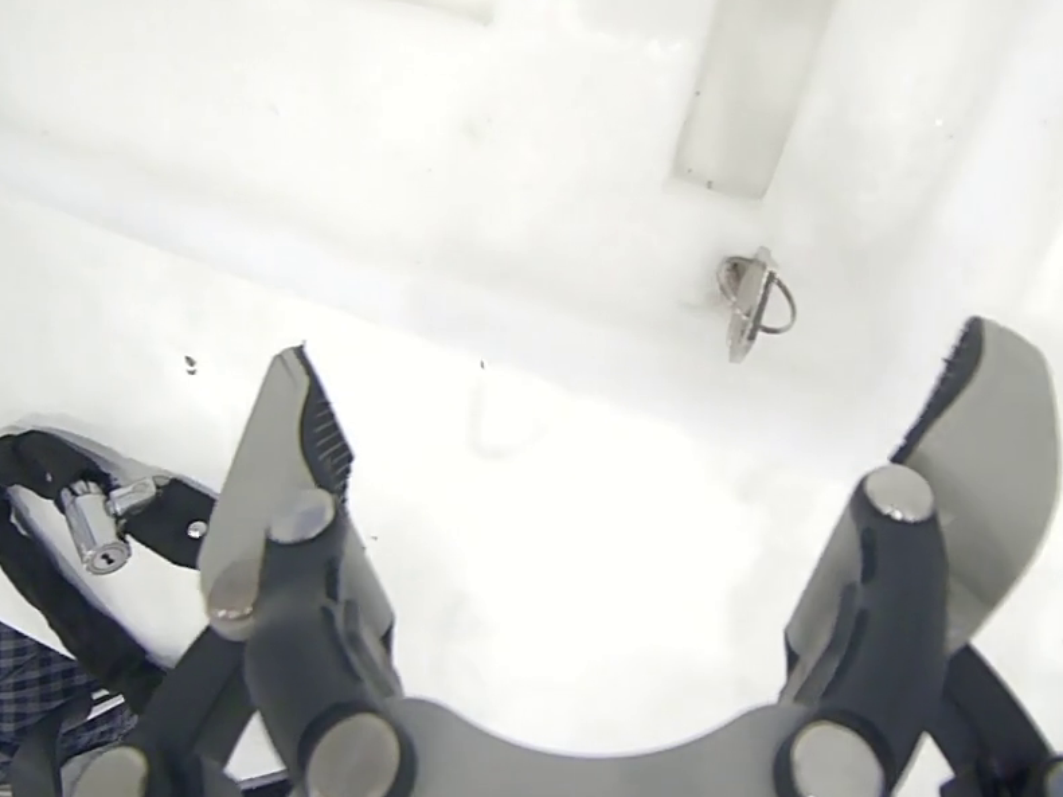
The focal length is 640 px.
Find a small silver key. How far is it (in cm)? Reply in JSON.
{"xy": [755, 293], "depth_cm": 15.0}
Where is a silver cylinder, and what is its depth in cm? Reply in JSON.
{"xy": [97, 526], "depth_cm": 27.2}
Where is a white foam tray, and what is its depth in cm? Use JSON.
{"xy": [186, 86], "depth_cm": 16.7}
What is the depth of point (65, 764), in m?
0.593
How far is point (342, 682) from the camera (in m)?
0.064
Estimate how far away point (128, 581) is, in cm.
34.2
